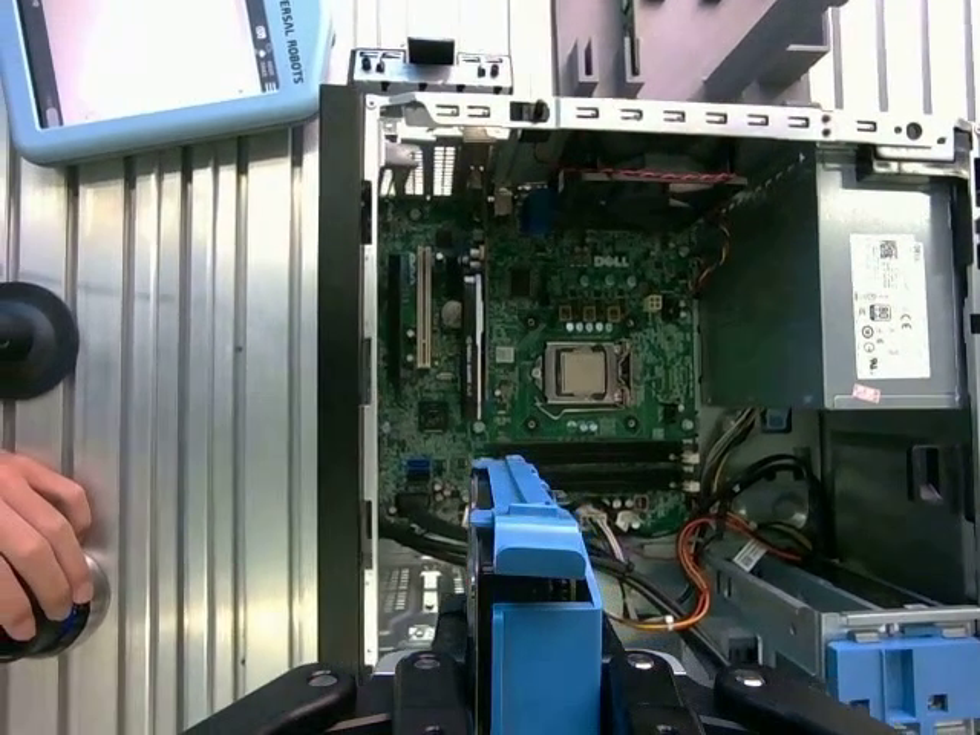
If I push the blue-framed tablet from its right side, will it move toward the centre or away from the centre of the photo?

Away from the centre.

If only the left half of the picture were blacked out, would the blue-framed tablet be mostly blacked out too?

Yes.

